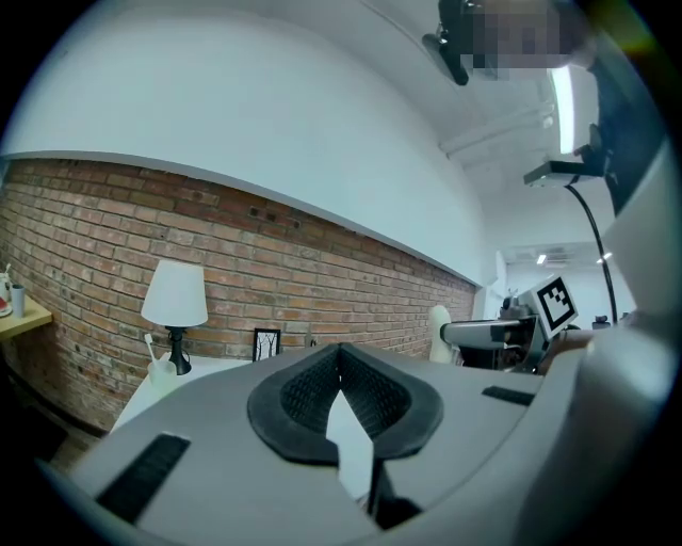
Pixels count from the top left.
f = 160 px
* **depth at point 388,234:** 833 mm
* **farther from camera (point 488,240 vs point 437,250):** point 488,240
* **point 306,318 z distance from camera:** 726 mm
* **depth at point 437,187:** 1246 mm
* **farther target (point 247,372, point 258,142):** point 258,142
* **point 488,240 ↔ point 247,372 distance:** 3865 mm
